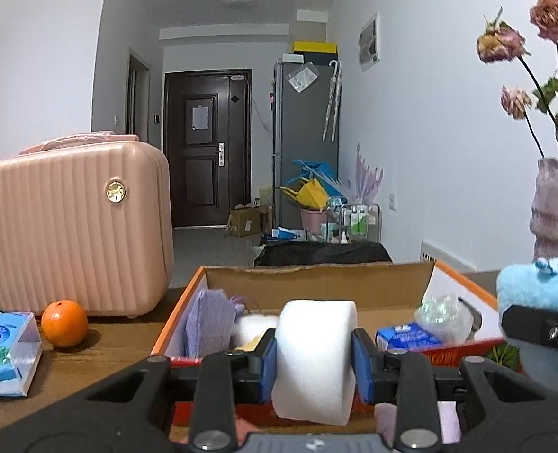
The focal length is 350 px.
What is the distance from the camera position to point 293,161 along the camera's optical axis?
9.280ft

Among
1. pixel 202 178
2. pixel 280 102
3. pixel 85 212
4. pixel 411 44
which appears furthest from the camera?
pixel 202 178

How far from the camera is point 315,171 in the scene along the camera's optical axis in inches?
101.47

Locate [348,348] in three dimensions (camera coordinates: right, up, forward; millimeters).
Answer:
(26, -47, 130)

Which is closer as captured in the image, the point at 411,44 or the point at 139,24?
the point at 411,44

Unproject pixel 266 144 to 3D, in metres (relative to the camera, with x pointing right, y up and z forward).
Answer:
(-0.172, 1.094, 4.634)

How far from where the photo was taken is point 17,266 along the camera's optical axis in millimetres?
397

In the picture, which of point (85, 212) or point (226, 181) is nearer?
point (85, 212)

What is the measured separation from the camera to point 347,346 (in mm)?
129

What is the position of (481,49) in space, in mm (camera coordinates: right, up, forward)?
(246, 230, 352)

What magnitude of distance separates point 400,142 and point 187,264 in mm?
2263

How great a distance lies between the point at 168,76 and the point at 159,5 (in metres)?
1.187

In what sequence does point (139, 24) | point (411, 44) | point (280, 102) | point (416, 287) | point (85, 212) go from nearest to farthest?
point (85, 212) < point (416, 287) < point (411, 44) < point (280, 102) < point (139, 24)

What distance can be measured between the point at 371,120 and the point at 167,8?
280.4cm

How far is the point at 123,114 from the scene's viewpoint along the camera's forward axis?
3.035 metres

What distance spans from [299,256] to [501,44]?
3.332ft

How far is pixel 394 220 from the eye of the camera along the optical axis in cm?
183.0

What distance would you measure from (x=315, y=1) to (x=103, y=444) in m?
3.776

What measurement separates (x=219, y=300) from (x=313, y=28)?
3.724m

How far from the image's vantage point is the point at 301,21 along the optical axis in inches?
130.60

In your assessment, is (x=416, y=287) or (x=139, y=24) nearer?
(x=416, y=287)

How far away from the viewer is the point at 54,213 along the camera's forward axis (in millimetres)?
394

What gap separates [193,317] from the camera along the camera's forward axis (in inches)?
11.54
